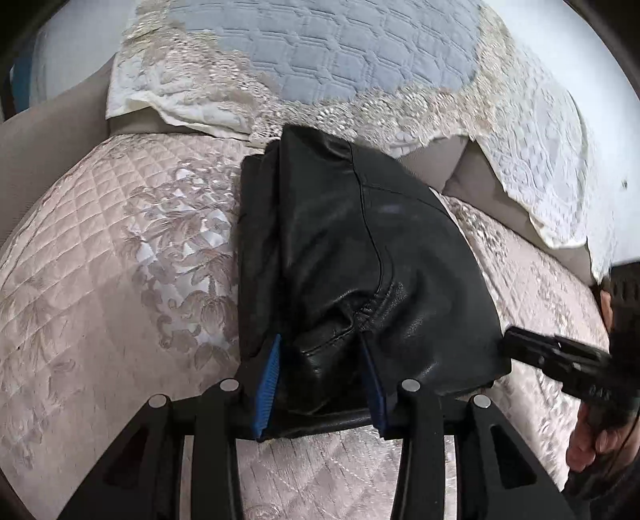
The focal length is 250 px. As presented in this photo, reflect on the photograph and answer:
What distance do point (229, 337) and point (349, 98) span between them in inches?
13.20

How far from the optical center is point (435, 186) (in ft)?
1.37

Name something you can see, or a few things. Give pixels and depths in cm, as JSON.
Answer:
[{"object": "black leather garment", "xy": [352, 256], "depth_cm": 14.2}, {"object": "pink quilted bed cover", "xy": [120, 280], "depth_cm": 11.7}]

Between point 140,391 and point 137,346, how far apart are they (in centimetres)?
2.5

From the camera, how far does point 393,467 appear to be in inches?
3.95

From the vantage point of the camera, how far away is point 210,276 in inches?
5.57

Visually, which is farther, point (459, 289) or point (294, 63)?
point (294, 63)

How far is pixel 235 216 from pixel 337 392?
5.80 inches

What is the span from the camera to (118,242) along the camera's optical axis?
0.13 metres

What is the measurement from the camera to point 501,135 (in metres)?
0.31

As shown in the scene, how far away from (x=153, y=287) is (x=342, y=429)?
0.13 m

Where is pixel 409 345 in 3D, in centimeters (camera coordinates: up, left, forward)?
(-4.2, -5.1, 12.4)

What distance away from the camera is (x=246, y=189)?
0.632ft

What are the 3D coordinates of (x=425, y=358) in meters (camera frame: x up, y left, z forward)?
(-0.051, -0.062, 0.123)

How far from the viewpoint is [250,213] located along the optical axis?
0.17 metres

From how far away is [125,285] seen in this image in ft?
0.38

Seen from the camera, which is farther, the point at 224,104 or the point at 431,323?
the point at 224,104

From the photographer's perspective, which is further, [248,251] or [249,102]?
[249,102]
